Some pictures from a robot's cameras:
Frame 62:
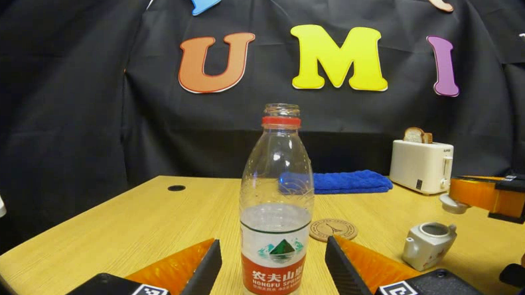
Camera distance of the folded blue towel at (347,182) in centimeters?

about 54.5 centimetres

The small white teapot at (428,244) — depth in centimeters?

about 15.1 centimetres

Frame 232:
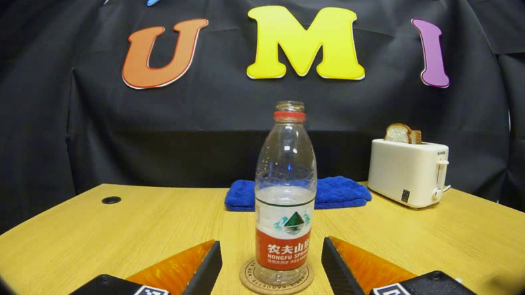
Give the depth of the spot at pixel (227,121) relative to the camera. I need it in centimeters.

about 54.4 centimetres

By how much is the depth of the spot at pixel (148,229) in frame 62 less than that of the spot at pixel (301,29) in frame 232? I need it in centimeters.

23.3 centimetres

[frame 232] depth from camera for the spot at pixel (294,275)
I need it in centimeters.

about 18.1 centimetres

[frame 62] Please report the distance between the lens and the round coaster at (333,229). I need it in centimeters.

about 30.6 centimetres

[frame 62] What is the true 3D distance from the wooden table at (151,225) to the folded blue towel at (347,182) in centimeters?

about 49.2 centimetres

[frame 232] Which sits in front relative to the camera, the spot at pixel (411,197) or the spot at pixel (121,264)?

the spot at pixel (121,264)

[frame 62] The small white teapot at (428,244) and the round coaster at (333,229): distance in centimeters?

about 17.1 centimetres

